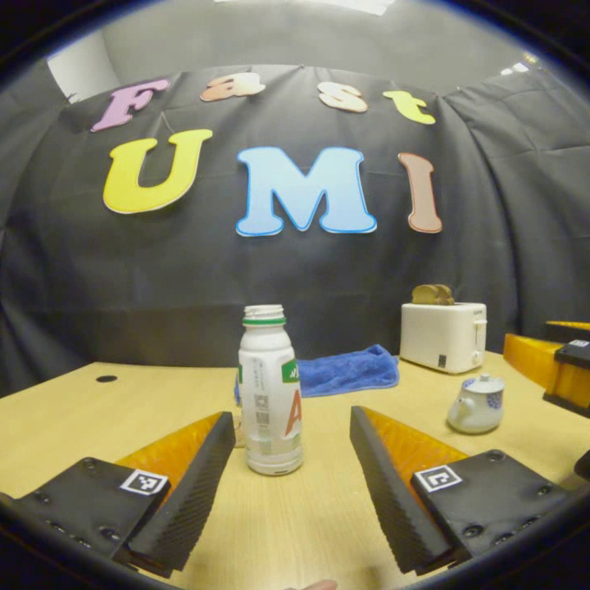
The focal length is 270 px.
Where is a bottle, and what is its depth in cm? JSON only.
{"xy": [268, 371], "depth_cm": 22.1}
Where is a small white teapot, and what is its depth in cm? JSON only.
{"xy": [475, 412], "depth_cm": 23.9}
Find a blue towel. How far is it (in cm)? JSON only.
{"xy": [351, 371], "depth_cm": 53.3}
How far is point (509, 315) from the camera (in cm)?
75.4
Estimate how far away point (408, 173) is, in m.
0.70
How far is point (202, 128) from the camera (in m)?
0.61
